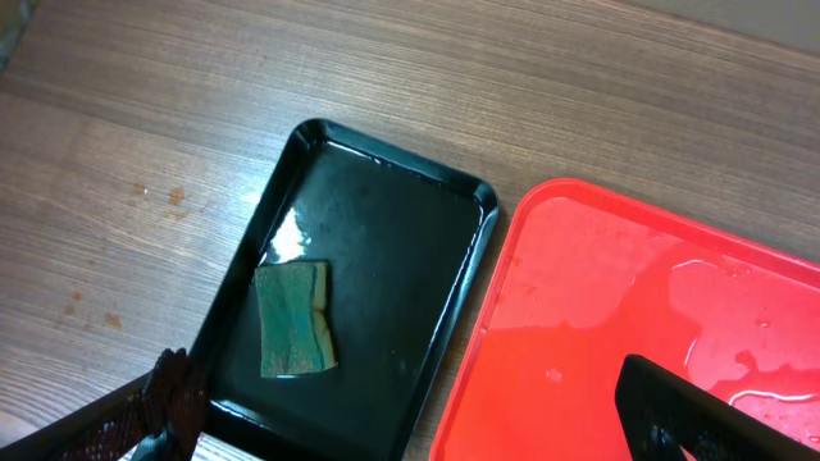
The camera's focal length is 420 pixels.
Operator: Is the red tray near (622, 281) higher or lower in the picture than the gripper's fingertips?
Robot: Higher.
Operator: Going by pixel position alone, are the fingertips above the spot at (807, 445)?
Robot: Yes.
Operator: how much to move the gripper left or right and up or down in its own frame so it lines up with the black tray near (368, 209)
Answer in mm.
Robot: 39 millimeters left / 76 millimeters down.
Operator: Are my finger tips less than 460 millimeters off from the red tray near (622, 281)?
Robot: Yes.
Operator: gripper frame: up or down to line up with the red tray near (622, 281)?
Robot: Down.
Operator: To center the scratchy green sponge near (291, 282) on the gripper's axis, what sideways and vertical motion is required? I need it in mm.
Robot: 104 millimeters left / 127 millimeters down.
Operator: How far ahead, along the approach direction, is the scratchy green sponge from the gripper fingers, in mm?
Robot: About 235 millimeters.
